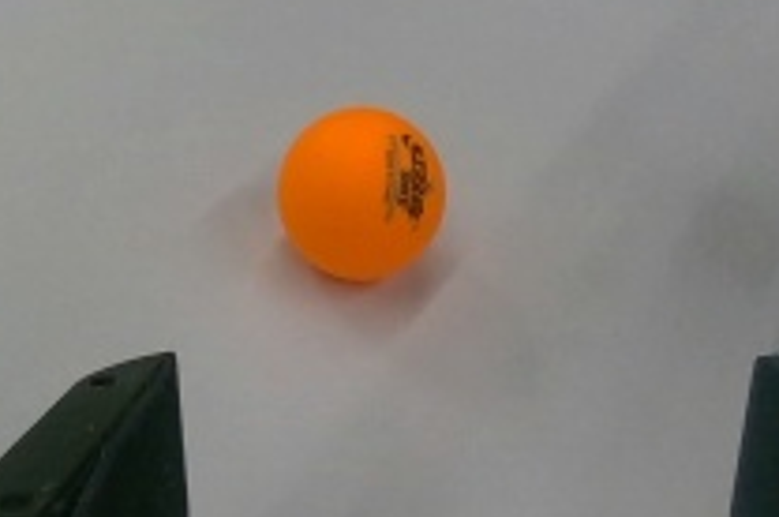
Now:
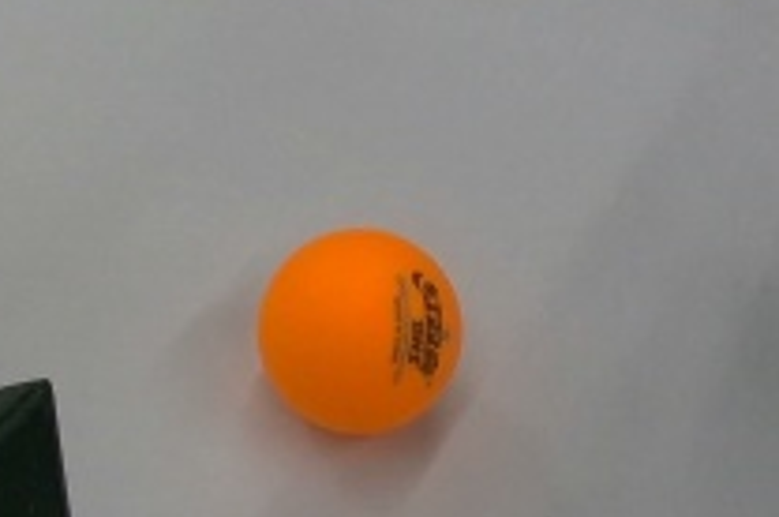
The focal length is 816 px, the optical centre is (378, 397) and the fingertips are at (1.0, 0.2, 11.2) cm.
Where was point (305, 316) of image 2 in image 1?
[313, 178]
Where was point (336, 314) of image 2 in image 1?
[339, 172]
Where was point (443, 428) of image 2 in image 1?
[433, 285]
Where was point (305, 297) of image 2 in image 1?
[313, 162]
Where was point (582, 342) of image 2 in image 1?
[556, 229]
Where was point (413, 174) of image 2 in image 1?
[413, 98]
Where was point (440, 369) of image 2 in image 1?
[425, 215]
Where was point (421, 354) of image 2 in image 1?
[408, 198]
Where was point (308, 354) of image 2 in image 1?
[317, 209]
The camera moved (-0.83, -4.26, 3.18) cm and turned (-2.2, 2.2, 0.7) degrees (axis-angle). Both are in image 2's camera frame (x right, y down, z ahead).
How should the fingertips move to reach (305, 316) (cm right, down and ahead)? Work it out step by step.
Same point in image 1: (313, 178)
Lens distortion: small
With the camera's turn undone = (313, 178) rotated by (2.2, -2.2, -0.7) degrees = (278, 144)
Parallax in y = 144 − 316 = -172 px
Pixels from centre = 144 − 397 = -253 px
Depth = (focal length × move down − pixels from centre × move ahead) / parallax = (816 × (-4.26) − (-253) × 3.18) / (-172) = (-3476.16 − (-804.54)) / (-172) = -2671.62 / (-172) = 15.5 cm
Right of the camera = (x − centre x) × depth / focal length = (305 − 378) × 15.5 / 816 = -1.4 cm
Down from the camera = (y − centre y) × depth / focal length = (316 − 397) × 15.5 / 816 = -1.5 cm
Offset = (right, down, depth) − fingertips = (-1.4, -1.5, 15.5) − (1.0, 0.2, 11.2) = (-2.4, -1.7, 4.3) cm
Between the fingers? no
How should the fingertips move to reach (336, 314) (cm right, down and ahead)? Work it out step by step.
Same point in image 1: (339, 172)
Lens distortion: small
With the camera's turn undone = (339, 172) rotated by (2.2, -2.2, -0.7) degrees = (304, 138)
Parallax in y = 138 − 314 = -176 px
Pixels from centre = 138 − 397 = -259 px
Depth = (focal length × move down − pixels from centre × move ahead) / parallax = (816 × (-4.26) − (-259) × 3.18) / (-176) = (-3476.16 − (-823.62)) / (-176) = -2652.54 / (-176) = 15.1 cm
Right of the camera = (x − centre x) × depth / focal length = (336 − 378) × 15.1 / 816 = -0.8 cm
Down from the camera = (y − centre y) × depth / focal length = (314 − 397) × 15.1 / 816 = -1.5 cm
Offset = (right, down, depth) − fingertips = (-0.8, -1.5, 15.1) − (1.0, 0.2, 11.2) = (-1.8, -1.7, 3.9) cm
Between the fingers? no
